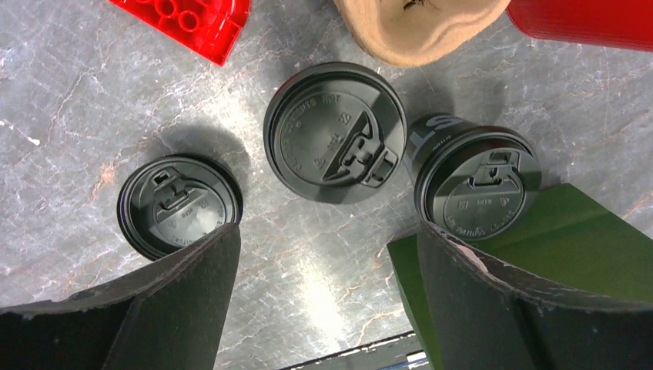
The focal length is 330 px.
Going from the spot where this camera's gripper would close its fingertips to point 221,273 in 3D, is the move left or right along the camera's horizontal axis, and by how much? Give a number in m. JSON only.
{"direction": "left", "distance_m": 0.038}

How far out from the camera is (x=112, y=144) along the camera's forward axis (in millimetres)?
281

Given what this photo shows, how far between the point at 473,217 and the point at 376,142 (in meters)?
0.10

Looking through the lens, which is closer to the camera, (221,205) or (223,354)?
(221,205)

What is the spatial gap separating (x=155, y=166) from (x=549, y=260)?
33.9cm

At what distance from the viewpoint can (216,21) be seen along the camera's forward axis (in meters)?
0.23

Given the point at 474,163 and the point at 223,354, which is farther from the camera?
the point at 223,354

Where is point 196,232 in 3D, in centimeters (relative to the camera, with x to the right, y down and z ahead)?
(-11.5, 3.9, 28.1)

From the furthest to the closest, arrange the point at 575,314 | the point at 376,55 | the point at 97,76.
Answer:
the point at 97,76, the point at 376,55, the point at 575,314

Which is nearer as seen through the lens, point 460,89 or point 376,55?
point 376,55

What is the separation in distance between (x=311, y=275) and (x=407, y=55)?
0.26 metres

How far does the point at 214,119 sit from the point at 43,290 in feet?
0.88

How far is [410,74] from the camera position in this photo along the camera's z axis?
0.937 ft

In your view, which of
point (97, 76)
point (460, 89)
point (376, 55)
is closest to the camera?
point (376, 55)

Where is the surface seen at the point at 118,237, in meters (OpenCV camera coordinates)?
(-0.210, 0.050, 0.325)

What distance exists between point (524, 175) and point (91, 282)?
1.368 ft

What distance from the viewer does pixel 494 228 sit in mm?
245

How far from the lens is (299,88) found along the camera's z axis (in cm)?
18.4

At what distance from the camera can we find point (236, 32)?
238 mm

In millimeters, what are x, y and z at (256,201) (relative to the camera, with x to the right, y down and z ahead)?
(-74, 15, 326)

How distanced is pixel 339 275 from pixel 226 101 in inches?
8.97

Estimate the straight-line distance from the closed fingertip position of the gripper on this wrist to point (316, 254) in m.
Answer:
0.23

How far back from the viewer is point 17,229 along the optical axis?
30.8cm

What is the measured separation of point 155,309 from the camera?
0.08m

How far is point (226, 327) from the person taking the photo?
1.331 feet

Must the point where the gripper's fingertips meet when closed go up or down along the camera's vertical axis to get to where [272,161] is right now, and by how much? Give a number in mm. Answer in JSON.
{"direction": "up", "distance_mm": 34}

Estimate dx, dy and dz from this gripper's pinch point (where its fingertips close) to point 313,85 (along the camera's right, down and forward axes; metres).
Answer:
(-0.008, -0.073, 0.031)
